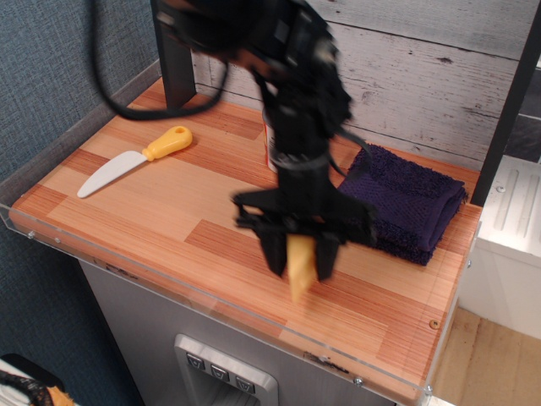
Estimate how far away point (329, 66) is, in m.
0.29
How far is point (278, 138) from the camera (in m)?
0.32
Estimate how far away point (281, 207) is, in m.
0.35
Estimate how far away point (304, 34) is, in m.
0.26
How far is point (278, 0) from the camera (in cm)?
21.4
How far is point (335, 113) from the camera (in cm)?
31.4
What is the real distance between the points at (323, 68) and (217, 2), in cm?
9.8
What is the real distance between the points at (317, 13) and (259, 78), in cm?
5.5
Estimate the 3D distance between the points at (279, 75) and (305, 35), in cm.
2.7
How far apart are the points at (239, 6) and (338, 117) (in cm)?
12.7
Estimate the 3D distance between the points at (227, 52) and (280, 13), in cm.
4.0
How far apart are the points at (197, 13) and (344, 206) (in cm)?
18.3
